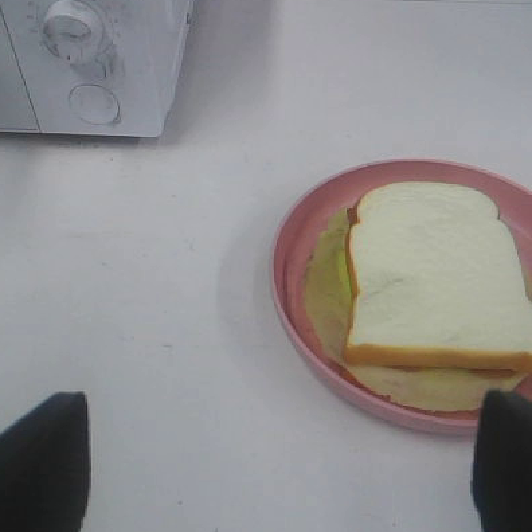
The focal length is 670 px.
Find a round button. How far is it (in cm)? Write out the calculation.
Position in the image: (92, 102)
Edges: (70, 104), (118, 104)
Span in pixels = 118 - 70 = 48 px
Physical span: about 3.6 cm
Distance from the camera = focal length * physical span / span in pixels = 670 * 3.6 / 48 = 50.2 cm
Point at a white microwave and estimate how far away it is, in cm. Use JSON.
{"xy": [20, 50], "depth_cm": 46.1}
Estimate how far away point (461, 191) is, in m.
0.446
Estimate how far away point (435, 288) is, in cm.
39.0
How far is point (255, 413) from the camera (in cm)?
39.3
